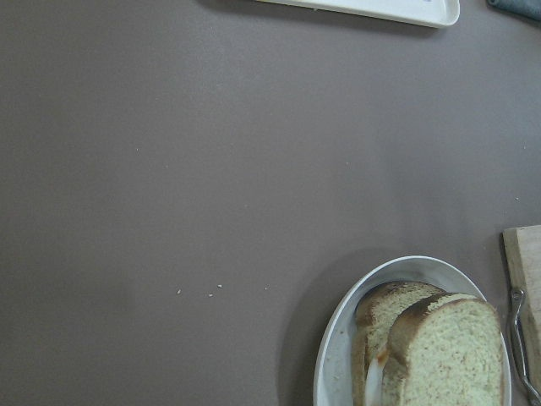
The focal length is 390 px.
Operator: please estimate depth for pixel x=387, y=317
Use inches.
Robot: about 12 in
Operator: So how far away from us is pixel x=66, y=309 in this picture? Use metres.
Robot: about 0.23 m
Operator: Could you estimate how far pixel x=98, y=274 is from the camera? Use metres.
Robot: about 0.24 m
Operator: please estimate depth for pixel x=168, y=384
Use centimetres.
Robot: about 25 cm
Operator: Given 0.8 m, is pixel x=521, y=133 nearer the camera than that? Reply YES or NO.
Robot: YES
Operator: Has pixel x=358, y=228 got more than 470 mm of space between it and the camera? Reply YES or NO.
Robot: NO
